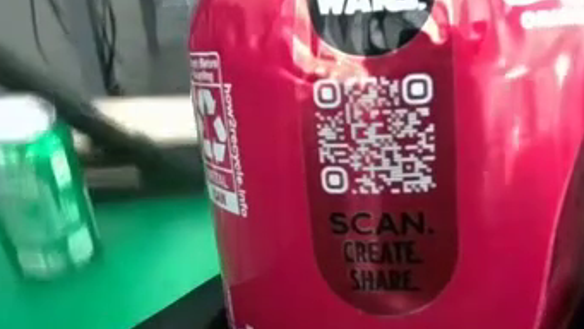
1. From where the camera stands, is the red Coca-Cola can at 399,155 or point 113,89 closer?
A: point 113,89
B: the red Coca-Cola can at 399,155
B
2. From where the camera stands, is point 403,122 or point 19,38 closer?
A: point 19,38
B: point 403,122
B
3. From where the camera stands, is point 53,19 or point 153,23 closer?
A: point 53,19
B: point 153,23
A
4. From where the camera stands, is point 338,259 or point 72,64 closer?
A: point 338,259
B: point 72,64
A
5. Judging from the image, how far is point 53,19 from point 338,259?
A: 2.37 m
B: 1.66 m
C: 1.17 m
B
